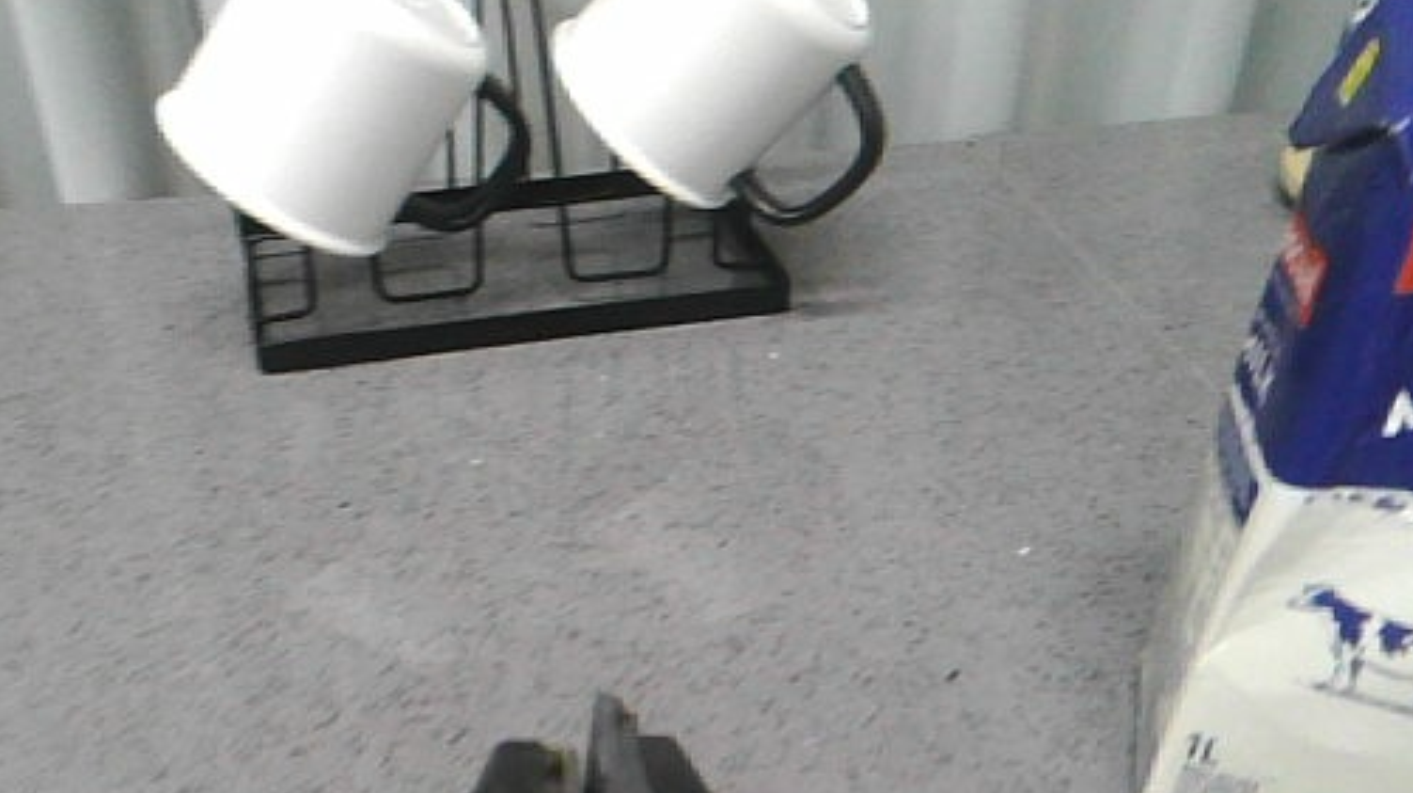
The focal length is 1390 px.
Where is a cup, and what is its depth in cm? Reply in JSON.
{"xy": [337, 66], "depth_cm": 45.9}
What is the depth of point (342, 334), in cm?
57.0
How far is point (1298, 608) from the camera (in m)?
0.31
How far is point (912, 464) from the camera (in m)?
0.51
